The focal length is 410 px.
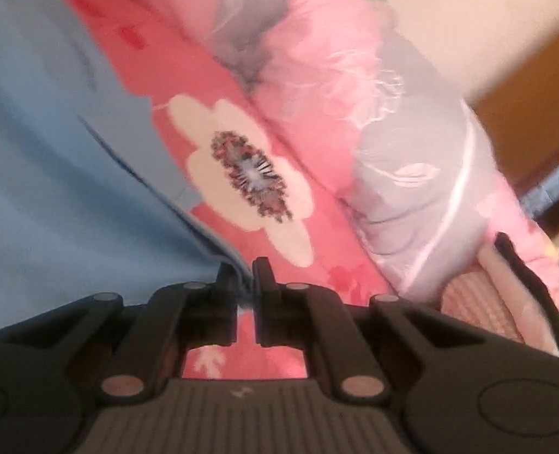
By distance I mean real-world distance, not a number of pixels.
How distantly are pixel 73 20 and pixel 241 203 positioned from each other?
0.26 metres

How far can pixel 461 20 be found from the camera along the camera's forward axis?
2.15m

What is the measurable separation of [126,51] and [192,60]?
137mm

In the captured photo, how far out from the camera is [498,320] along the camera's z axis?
40.4cm

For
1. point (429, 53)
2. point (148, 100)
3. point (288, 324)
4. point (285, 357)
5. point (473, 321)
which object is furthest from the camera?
point (429, 53)

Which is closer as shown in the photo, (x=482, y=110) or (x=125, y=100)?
(x=125, y=100)

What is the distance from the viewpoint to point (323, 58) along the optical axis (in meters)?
0.51

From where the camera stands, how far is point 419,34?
2.25 metres

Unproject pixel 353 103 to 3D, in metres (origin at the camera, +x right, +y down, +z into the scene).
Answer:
(0.099, -0.161, 0.516)

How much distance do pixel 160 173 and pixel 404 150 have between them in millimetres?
341

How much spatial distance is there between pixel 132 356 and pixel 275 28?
0.56 meters

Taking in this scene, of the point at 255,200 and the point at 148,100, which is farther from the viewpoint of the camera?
the point at 255,200

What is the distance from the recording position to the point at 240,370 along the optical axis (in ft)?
0.88

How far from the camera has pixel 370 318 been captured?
9.0 centimetres

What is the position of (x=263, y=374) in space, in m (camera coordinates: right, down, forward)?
(-0.010, 0.108, 0.284)

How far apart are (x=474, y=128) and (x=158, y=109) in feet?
1.44

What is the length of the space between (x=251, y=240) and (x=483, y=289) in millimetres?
306

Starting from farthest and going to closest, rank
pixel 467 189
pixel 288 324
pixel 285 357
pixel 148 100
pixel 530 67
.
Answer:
pixel 530 67, pixel 467 189, pixel 148 100, pixel 285 357, pixel 288 324

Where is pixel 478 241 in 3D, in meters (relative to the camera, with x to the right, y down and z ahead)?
(0.290, 0.028, 0.548)

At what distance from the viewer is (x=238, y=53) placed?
23.31 inches

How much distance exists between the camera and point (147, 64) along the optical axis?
439mm

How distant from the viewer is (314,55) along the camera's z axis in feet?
1.70

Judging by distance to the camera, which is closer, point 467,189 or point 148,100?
point 148,100
